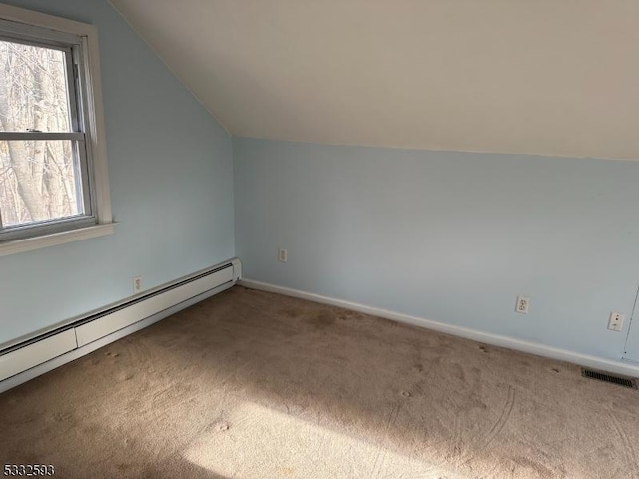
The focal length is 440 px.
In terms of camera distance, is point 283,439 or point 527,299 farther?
point 527,299

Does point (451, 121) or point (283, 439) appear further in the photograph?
point (451, 121)

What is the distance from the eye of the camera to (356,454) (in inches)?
79.0

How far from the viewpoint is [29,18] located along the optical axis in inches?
87.7

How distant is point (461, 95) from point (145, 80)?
2.02 meters

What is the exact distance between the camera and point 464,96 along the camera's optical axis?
7.90ft

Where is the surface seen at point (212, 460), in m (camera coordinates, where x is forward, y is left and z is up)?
(1.94, 0.47, -0.97)

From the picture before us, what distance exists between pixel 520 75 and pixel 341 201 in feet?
5.18

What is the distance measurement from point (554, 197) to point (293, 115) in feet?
5.92

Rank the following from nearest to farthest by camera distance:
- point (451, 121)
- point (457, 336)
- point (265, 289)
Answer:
point (451, 121), point (457, 336), point (265, 289)

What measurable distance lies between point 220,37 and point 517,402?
2.67 meters

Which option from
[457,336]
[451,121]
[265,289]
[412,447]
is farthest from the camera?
[265,289]

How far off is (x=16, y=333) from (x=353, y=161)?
2.37 m

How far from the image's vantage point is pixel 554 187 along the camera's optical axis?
2697mm

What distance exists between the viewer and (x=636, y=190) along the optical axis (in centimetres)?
252

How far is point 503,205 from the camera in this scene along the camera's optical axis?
9.36 ft

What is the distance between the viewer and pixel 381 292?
11.2 ft

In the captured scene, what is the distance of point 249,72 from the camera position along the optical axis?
284cm

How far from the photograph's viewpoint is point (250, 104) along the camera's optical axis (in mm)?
3203

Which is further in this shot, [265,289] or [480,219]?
[265,289]

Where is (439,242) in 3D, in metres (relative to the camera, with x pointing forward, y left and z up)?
(3.11, -0.85, -0.02)

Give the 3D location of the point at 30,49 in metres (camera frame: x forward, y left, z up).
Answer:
(2.34, 1.53, 1.01)

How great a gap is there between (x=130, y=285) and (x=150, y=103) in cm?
125
